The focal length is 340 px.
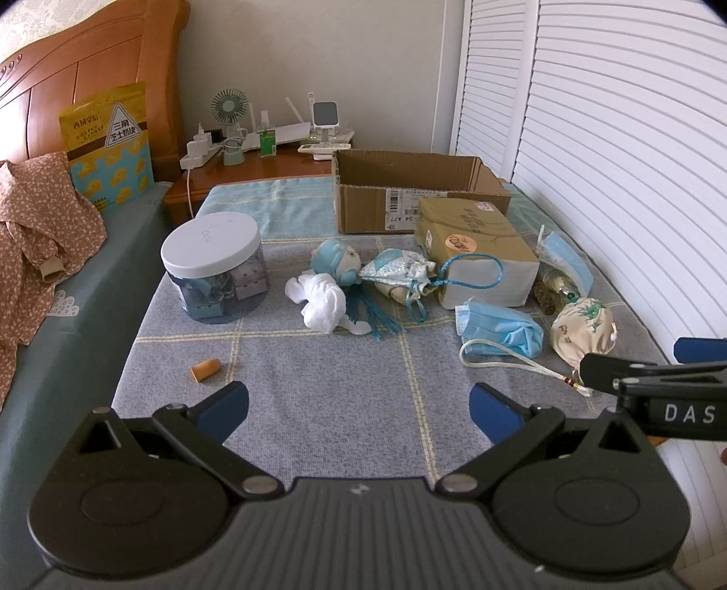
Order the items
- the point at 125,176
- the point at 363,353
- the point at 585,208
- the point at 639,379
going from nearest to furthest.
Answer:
the point at 639,379, the point at 363,353, the point at 585,208, the point at 125,176

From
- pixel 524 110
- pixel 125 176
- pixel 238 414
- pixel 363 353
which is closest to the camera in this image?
pixel 238 414

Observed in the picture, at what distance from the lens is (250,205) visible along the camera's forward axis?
48.7cm

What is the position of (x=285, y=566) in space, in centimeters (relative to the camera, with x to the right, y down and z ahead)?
(-1.1, 3.9, 3.8)

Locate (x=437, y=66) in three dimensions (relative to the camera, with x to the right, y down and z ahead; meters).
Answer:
(0.254, -0.776, 0.878)

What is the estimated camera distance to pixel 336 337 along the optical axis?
0.978ft

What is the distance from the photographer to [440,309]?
32.3cm

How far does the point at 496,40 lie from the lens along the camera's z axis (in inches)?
23.83

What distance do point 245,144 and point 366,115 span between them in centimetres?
40.3

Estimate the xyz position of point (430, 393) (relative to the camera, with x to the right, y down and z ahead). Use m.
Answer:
(0.055, 0.070, 0.254)

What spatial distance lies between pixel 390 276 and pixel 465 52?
3.098 feet

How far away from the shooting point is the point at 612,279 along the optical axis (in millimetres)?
382

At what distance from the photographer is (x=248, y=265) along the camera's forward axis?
0.296 meters

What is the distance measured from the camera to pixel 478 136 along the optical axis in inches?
33.05

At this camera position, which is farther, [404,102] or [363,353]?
[404,102]

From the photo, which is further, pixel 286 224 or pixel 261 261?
pixel 286 224

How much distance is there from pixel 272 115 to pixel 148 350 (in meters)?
0.934

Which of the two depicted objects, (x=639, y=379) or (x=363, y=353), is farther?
(x=363, y=353)

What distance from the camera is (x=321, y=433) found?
0.229 metres

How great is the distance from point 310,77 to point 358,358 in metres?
0.975

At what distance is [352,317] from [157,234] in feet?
2.052

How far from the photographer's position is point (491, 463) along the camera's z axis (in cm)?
6.5

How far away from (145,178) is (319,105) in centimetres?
51.5
